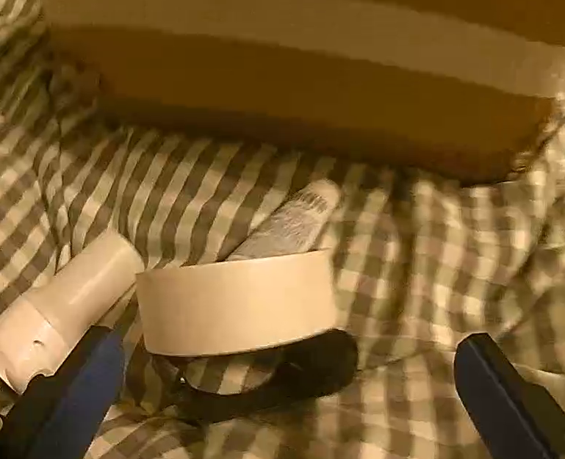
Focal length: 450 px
Of the two, the surface at column 234, row 289 and the surface at column 6, row 302, the farther is the surface at column 6, row 302.
The picture puts the surface at column 73, row 263 at a depth of 222 mm.
The camera depth at the surface at column 346, row 81 is 204 mm.
The real-world distance between the surface at column 234, row 289 and the surface at column 251, row 60 is approximately 116 mm.
The camera depth at the surface at column 251, row 60 is 207 mm.
The z-distance from the camera to the surface at column 179, row 260 is 237 mm.
The depth of the surface at column 253, row 355 is 200 mm.
